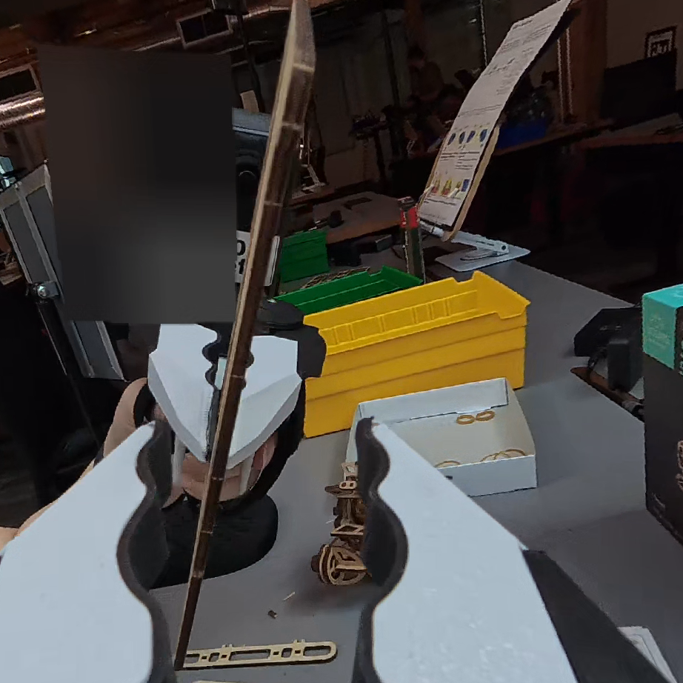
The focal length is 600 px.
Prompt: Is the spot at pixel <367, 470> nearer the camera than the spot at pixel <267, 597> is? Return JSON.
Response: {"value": true}

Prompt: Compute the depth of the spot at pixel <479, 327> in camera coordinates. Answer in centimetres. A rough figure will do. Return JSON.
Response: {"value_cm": 70}

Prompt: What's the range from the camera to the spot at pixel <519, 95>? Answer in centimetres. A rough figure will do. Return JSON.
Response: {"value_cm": 434}

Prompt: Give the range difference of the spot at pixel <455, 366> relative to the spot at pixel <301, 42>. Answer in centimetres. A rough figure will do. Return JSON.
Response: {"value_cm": 59}

